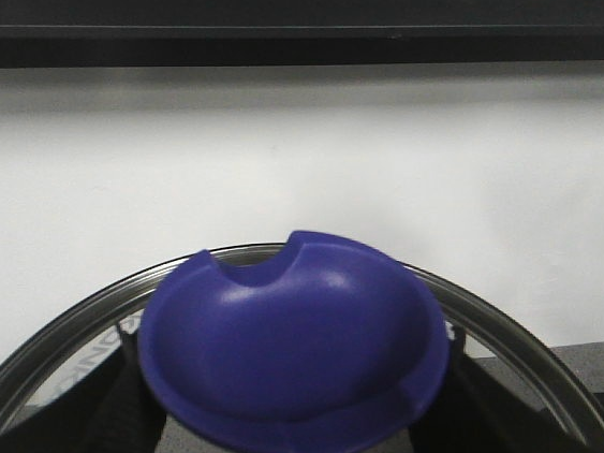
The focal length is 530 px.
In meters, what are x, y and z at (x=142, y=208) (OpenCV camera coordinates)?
(-0.120, -0.013, 0.397)

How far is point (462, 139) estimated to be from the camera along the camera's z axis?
42.2 cm

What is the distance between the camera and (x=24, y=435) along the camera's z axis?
0.069 m

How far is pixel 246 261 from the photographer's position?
0.174m

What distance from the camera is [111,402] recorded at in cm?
9.0

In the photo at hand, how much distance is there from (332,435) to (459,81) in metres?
0.359

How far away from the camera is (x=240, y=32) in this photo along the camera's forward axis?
0.994 ft

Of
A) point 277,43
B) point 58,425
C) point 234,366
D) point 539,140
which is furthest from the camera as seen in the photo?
point 539,140

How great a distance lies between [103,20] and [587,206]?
16.53 inches

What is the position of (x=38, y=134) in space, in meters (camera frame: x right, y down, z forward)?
(-0.179, -0.062, 0.356)

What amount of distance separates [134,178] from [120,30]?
0.395ft

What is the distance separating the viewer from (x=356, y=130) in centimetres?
40.0

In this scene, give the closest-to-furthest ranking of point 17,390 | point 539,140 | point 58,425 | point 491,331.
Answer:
1. point 58,425
2. point 17,390
3. point 491,331
4. point 539,140

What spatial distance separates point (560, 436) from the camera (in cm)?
7.6

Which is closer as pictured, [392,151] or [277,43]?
[277,43]

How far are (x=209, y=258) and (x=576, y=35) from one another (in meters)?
0.321

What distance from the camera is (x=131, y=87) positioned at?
0.353 metres

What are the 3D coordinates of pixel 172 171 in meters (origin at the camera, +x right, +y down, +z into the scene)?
(-0.096, -0.041, 0.387)

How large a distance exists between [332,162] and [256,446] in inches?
13.25

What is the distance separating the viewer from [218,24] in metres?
0.304

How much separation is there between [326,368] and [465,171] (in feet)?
1.189

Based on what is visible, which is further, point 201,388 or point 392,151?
point 392,151

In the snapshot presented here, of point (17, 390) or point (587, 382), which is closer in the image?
point (17, 390)
